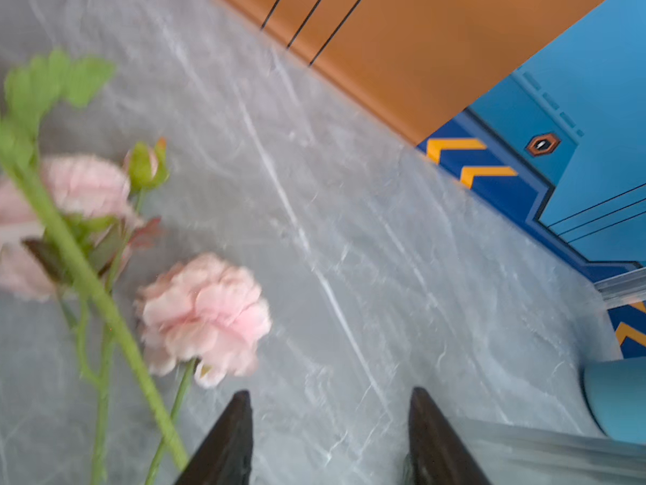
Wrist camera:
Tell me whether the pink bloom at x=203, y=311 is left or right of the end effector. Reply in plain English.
Measured against the claw, the pink bloom at x=203, y=311 lies left.
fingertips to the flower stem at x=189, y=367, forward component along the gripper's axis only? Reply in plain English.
The axial distance from the jaws to the flower stem at x=189, y=367 is 86 mm.
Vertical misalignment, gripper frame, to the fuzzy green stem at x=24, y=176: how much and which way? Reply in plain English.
The vertical component of the fuzzy green stem at x=24, y=176's offset from the gripper axis, in the wrist image, is 22 mm up.
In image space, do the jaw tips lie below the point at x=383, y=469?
No.
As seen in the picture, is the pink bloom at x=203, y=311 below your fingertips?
No.
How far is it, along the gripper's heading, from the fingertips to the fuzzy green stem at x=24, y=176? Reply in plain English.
Moving straight along its axis, the tool tip reaches the level of the fuzzy green stem at x=24, y=176 after 97 mm.
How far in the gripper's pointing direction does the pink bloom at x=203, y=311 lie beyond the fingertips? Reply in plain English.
The forward distance from the fingertips along the gripper's axis to the pink bloom at x=203, y=311 is 93 mm.
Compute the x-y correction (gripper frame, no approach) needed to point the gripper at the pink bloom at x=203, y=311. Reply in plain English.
The alignment correction needed for the pink bloom at x=203, y=311 in gripper coordinates is 69 mm left and 52 mm down.
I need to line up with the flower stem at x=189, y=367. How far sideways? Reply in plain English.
The side-to-side move that centers the gripper on the flower stem at x=189, y=367 is 80 mm left.
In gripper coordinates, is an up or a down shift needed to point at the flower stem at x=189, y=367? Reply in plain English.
For pointing at the flower stem at x=189, y=367, the required vertical shift in the gripper's frame is down.
